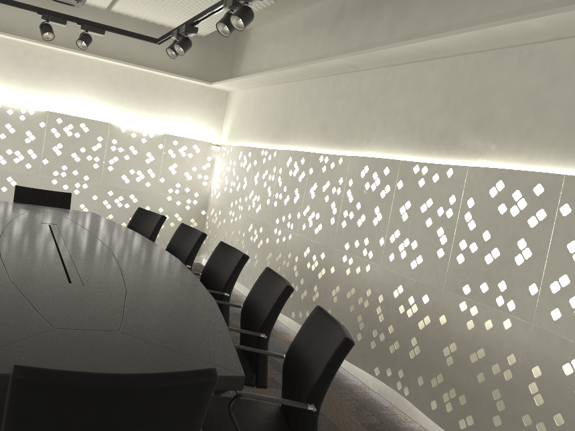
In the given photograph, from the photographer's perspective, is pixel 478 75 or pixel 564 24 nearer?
pixel 564 24

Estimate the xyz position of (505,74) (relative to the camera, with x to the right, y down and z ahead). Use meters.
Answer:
(1.09, -0.70, 2.96)

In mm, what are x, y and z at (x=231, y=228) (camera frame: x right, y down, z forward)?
(-563, 133, 6038)

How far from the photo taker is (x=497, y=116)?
2970 mm

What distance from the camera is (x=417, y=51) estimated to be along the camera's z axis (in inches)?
134

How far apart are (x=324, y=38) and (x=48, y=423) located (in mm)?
4166

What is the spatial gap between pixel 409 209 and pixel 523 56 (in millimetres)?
1014

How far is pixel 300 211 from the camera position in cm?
467

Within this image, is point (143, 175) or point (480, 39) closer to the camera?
point (480, 39)

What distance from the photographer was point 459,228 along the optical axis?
3.01 metres

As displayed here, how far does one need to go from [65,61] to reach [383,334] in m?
4.46

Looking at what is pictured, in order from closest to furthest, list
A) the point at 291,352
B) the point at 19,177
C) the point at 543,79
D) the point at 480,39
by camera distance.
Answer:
the point at 291,352, the point at 543,79, the point at 480,39, the point at 19,177

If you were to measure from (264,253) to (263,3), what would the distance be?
206cm

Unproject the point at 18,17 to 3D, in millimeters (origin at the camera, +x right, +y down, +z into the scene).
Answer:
(-2633, -1941, 5923)

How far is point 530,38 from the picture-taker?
2745mm

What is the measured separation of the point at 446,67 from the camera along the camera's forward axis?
3.38 meters

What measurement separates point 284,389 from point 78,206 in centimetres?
472

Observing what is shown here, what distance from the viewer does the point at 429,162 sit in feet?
10.9

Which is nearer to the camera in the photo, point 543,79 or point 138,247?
point 543,79

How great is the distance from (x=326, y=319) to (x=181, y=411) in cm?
83

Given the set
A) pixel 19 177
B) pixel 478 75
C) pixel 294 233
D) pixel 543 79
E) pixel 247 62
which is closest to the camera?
pixel 543 79

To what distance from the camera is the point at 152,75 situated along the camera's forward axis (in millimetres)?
6520

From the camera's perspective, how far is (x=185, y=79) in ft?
21.2
